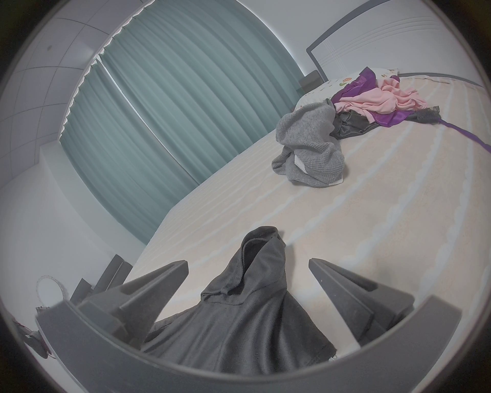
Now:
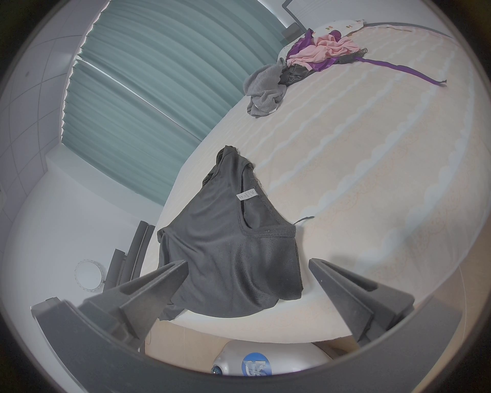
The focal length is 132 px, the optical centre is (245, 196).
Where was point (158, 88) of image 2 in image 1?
[164, 116]
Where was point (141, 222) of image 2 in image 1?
[116, 256]
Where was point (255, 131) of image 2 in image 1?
[308, 220]
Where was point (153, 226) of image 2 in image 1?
[129, 265]
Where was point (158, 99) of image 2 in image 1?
[162, 129]
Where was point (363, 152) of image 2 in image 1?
out of view
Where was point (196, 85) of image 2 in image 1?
[204, 122]
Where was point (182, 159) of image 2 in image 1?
[173, 199]
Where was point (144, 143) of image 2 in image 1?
[137, 172]
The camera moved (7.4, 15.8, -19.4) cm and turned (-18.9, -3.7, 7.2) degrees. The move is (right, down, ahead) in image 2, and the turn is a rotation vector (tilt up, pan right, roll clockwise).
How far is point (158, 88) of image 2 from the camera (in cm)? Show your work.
Match in image 1: (164, 116)
Lens distortion: too large to triangulate
Estimated depth ≈ 107.8 cm
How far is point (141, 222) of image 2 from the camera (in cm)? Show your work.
Match in image 1: (116, 256)
Lens distortion: too large to triangulate
Estimated depth ≈ 197.8 cm
